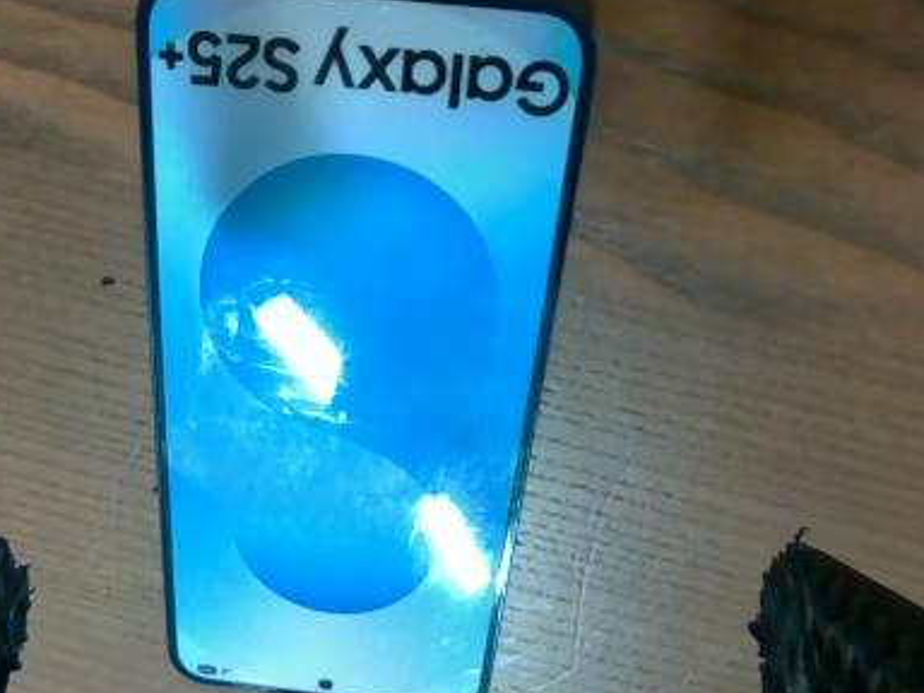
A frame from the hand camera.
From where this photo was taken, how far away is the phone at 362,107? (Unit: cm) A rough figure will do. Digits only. 13
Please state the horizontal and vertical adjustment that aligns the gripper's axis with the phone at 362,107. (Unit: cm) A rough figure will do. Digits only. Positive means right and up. (-1, +5)
